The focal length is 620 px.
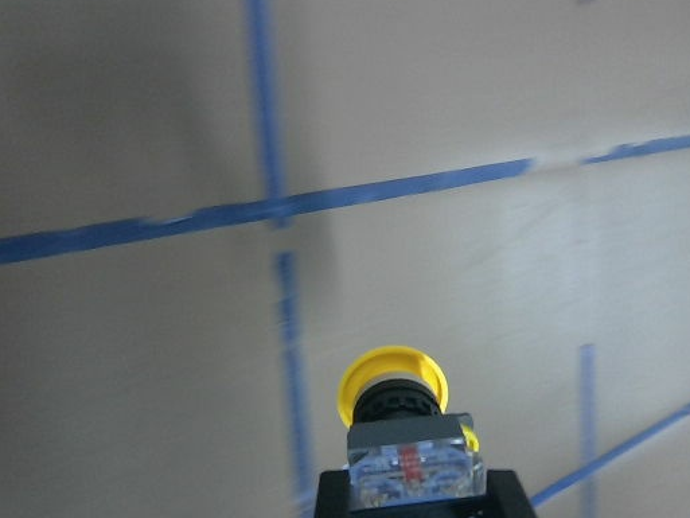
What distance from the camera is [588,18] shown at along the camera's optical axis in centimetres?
43.1

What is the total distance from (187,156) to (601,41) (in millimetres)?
314

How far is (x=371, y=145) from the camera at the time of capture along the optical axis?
34.5 cm

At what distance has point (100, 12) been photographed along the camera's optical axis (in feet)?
0.88

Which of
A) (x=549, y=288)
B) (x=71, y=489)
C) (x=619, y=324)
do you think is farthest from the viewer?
(x=619, y=324)

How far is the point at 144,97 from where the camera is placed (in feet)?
0.92

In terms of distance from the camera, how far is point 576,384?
461 millimetres

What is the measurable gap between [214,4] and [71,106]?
0.08m

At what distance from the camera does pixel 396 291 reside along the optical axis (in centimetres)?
36.2

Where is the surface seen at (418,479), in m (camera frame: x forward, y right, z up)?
(0.151, 0.018, -0.054)

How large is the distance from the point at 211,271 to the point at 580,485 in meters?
0.35

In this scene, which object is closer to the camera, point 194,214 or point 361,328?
point 194,214

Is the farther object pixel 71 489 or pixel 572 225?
pixel 572 225

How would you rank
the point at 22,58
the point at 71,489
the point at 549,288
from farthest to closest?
1. the point at 549,288
2. the point at 71,489
3. the point at 22,58

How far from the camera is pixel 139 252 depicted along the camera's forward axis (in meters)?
0.28

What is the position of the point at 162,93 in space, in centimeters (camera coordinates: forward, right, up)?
(28.3, -8.1, 7.3)

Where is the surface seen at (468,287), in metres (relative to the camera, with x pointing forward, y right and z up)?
(0.393, 0.079, -0.018)

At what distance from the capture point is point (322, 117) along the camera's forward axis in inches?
12.88

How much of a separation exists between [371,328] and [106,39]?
19.5cm

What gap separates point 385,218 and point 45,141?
0.572 ft

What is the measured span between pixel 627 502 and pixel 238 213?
42.7 centimetres

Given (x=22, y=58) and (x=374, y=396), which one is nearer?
(x=374, y=396)

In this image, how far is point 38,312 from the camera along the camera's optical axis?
0.26m
